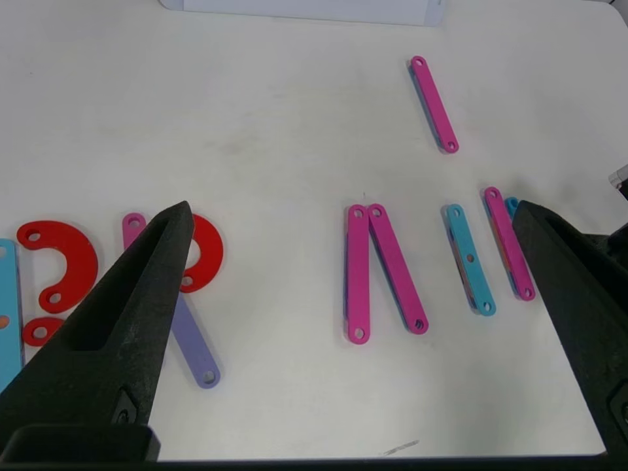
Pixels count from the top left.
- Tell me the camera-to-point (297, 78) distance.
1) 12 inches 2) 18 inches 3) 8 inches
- 2
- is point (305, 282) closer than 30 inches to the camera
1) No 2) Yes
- 2
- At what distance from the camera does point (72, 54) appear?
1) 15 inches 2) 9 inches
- 1
